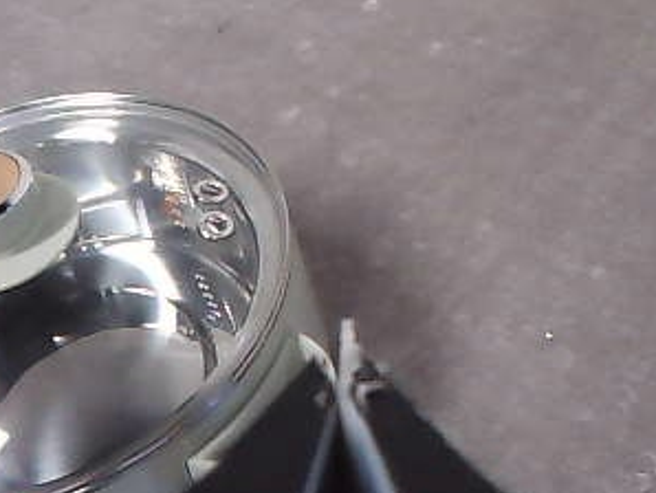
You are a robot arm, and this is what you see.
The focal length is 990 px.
Operator: What's the depth of the spot at (503, 166) in this frame?
Robot: Its depth is about 0.639 metres.
Operator: Estimate depth: the spot at (520, 183).
Robot: It's about 0.626 metres away.
Operator: Estimate how far from the lens the spot at (340, 177) is.
Robot: The camera is 0.652 metres from the spot at (340, 177).
Operator: Depth reading at the point at (258, 324)?
Robot: About 0.413 metres from the camera.
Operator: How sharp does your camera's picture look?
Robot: The picture is somewhat soft and grainy, without crisp fine detail.
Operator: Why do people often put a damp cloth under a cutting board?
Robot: A damp cloth keeps the board from sliding around while they chop.
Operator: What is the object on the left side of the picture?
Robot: It is a shiny metal pot with a clear glass lid.
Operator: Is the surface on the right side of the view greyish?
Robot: Yes, it is.
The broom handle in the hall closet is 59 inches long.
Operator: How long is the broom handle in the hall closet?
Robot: The broom handle is 59 inches long.
